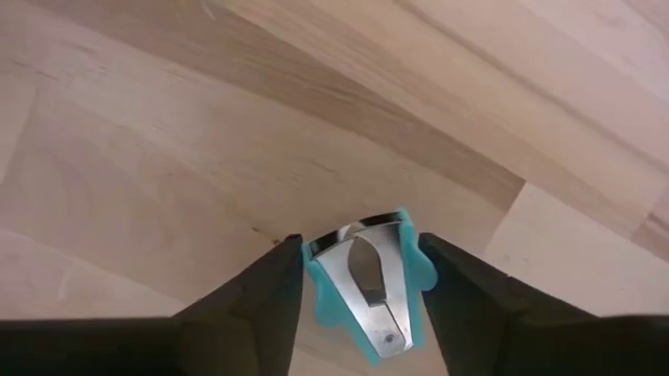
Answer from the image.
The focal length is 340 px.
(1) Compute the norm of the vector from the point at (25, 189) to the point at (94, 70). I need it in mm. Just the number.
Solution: 42
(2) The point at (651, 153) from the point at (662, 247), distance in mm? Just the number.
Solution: 35
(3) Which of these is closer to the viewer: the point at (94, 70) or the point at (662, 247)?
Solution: point at (94, 70)
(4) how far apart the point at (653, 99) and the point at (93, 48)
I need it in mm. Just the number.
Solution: 172
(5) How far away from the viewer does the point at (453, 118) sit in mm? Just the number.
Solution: 106
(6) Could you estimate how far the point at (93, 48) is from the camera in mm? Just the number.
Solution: 95
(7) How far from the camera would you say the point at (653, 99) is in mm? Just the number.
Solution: 108
